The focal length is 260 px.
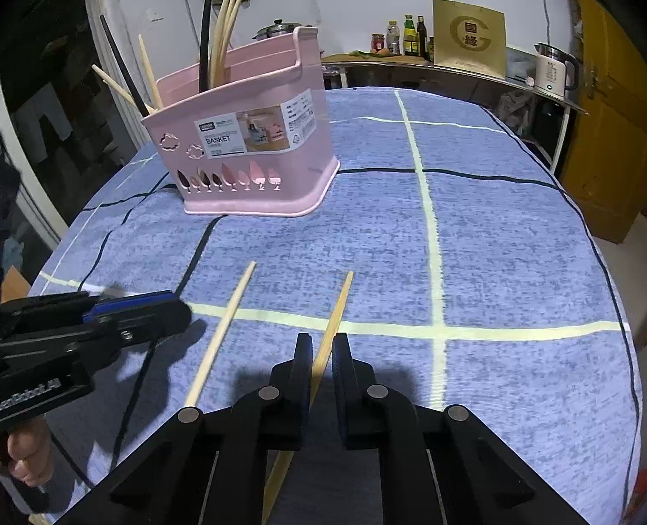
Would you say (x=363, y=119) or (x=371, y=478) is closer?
(x=371, y=478)

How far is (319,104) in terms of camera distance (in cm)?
18.2

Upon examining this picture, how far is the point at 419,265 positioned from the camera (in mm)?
149

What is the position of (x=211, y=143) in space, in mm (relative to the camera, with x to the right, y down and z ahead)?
(-83, -91, 169)

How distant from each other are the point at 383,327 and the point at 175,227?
0.20m

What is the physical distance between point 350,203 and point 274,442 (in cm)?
17.0

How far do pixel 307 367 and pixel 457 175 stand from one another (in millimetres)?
210

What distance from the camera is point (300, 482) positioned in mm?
83

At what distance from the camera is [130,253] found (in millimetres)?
208

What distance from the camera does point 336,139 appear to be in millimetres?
288

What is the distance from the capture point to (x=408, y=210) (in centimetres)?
18.1

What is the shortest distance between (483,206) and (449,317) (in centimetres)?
10.7

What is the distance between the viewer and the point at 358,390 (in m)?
0.08

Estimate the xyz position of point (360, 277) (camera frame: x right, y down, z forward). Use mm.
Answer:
(22, 9, 150)

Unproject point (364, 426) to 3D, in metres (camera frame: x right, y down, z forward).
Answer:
(0.012, 0.048, 0.065)

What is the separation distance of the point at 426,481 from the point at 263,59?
0.24m

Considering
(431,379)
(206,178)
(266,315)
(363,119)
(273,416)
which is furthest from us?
(363,119)

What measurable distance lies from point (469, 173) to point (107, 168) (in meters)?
3.71

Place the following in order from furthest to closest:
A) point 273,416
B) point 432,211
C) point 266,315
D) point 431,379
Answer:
1. point 432,211
2. point 266,315
3. point 431,379
4. point 273,416

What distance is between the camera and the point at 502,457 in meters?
0.04

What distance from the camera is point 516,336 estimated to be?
0.356ft

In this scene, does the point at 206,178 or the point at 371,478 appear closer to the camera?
the point at 371,478

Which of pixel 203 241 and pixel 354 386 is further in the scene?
pixel 203 241
